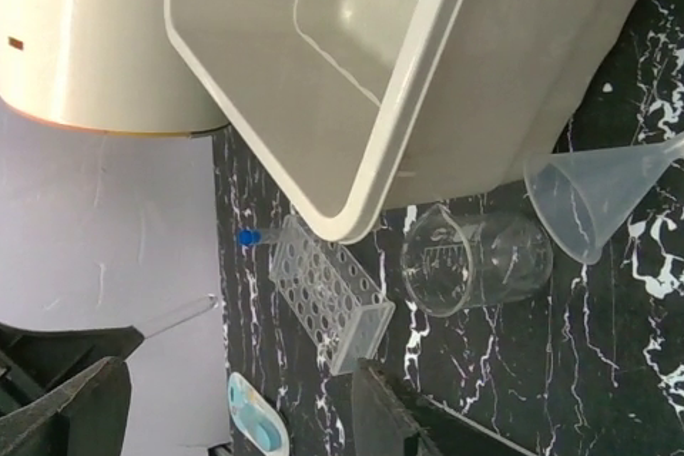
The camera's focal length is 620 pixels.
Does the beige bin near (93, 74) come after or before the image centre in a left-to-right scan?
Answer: before
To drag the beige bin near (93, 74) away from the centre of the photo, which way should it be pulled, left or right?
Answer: left
